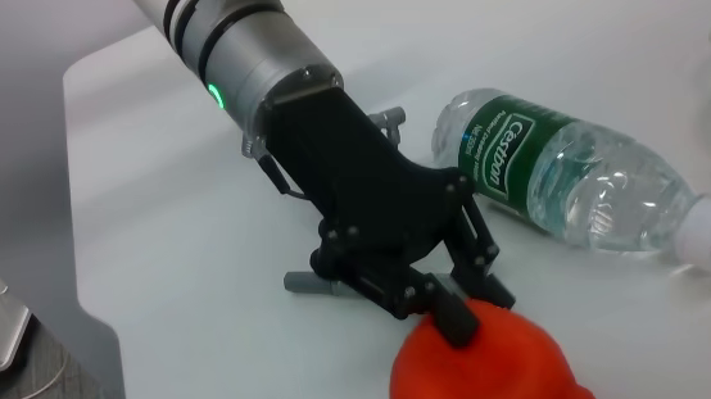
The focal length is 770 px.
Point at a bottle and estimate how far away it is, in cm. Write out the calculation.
Location: (573, 176)
Edges: (568, 241), (607, 128)
Size in pixels = sqrt((607 - 568)**2 + (241 - 128)**2) = 120 px
Physical size ~ 6.0 cm
Depth = focal length * physical size / size in pixels = 770 * 6.0 / 120 = 38.5 cm
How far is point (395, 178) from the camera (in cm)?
33.6
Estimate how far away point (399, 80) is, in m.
0.600
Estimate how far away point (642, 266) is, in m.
0.405
